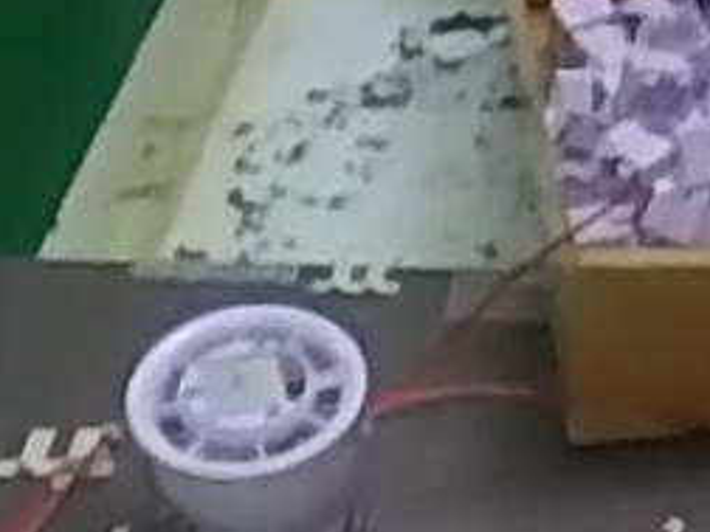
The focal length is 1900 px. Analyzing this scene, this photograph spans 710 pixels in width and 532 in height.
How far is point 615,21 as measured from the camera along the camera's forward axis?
619 millimetres

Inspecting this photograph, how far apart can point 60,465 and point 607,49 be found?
216 millimetres

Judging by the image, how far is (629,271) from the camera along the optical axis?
47.3 centimetres

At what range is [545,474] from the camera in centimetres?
52.6

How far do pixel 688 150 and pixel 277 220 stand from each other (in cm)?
13.5

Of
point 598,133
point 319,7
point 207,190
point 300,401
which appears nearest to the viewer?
point 300,401

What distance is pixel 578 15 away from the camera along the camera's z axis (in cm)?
62.5

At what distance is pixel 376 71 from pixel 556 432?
192mm

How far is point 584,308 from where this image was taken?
0.485 meters

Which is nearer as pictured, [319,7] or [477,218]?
[477,218]

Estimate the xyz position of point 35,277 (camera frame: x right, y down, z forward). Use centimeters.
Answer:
(-10.0, 0.3, 61.5)

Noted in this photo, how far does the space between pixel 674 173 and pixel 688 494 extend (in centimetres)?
10.3

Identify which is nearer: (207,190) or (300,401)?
(300,401)

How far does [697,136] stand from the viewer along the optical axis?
57.0cm

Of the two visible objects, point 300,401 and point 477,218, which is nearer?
point 300,401

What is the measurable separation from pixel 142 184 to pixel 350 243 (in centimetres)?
9.0

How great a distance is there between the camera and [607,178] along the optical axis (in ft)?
1.841

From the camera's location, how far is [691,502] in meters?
0.506

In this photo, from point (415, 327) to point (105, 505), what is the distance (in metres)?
0.109

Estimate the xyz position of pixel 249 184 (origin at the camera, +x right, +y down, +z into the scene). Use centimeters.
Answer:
(-3.4, -2.7, 63.2)

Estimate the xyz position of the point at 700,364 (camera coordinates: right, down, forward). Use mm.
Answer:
(92, 26, 501)

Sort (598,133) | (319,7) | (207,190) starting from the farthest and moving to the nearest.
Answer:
(319,7) → (207,190) → (598,133)

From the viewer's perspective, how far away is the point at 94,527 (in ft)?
1.711
